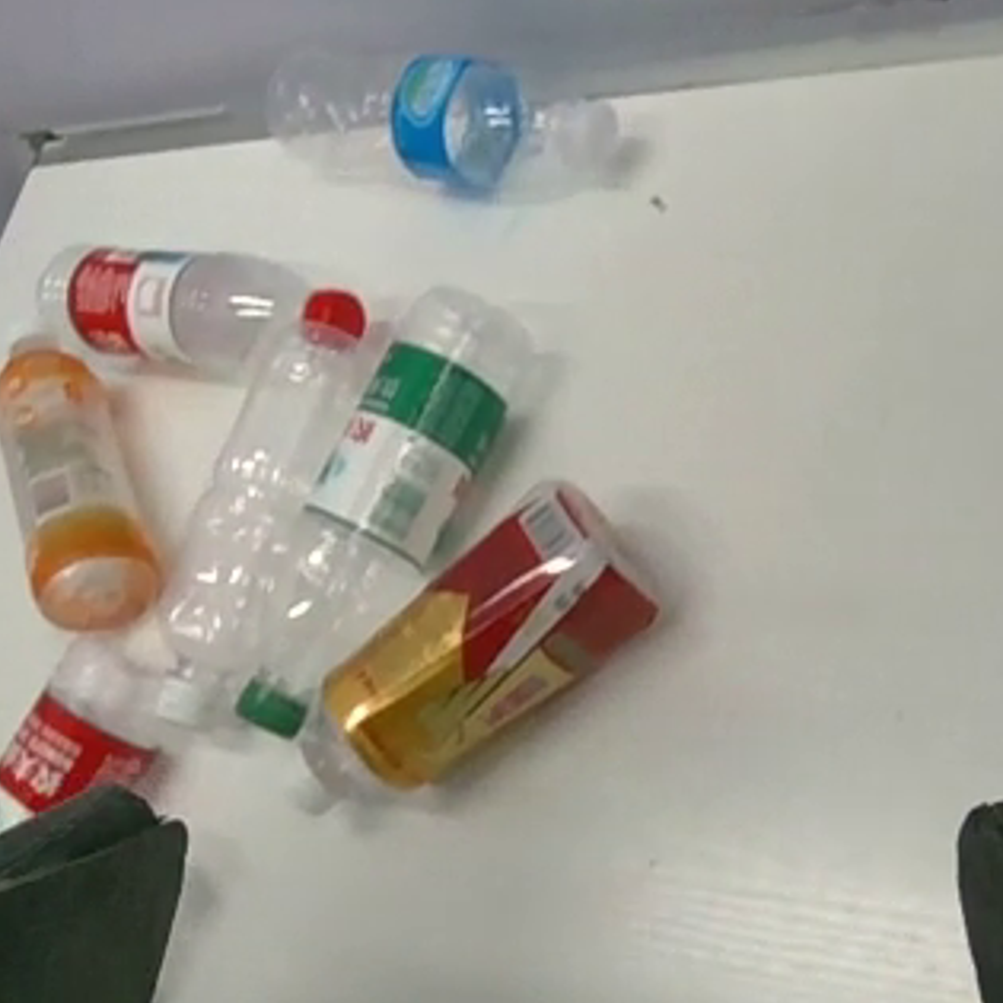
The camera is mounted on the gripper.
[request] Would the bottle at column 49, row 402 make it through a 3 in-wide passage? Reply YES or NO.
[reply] YES
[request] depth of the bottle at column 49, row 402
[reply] 0.773 m
